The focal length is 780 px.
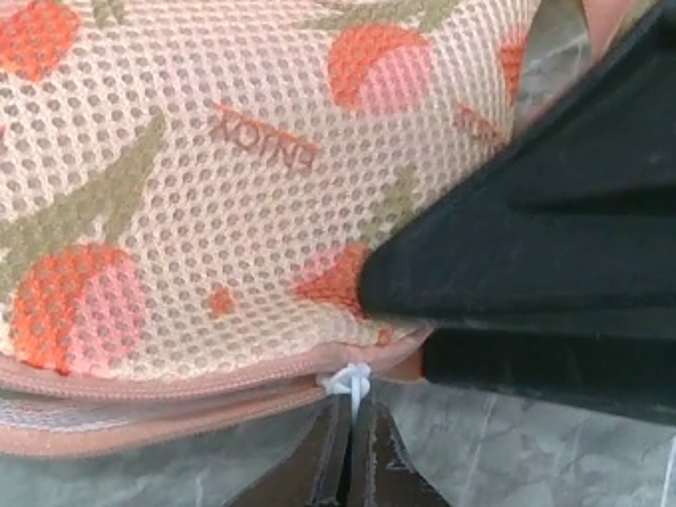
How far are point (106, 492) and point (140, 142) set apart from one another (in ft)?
0.328

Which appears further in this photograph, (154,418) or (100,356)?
(154,418)

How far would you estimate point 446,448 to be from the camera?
234mm

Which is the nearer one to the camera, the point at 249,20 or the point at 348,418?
the point at 348,418

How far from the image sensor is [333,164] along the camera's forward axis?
0.160 metres

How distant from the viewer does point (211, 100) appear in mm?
151

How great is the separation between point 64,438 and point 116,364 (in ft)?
0.096

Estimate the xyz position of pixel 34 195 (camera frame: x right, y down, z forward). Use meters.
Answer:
(-0.052, -0.010, 0.138)

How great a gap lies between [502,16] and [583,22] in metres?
0.124

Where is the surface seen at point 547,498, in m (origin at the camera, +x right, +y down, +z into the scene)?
(0.068, 0.079, 0.242)

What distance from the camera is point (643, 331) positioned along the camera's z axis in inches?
5.28

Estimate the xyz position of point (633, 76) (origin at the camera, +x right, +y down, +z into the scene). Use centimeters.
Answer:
(5.7, -3.4, 15.0)

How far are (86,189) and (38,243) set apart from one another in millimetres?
13

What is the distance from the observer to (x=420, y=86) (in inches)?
6.53

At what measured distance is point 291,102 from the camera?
0.514 ft

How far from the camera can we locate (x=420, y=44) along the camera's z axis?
169mm

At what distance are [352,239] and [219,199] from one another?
29 millimetres

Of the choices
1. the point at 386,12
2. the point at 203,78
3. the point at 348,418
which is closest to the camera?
the point at 348,418

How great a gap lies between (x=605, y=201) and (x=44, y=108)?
10.1 cm

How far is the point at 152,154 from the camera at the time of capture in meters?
0.146

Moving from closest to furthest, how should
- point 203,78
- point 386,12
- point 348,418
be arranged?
point 348,418
point 203,78
point 386,12

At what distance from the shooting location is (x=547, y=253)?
14.3 cm

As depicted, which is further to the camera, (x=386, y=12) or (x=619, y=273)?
(x=386, y=12)
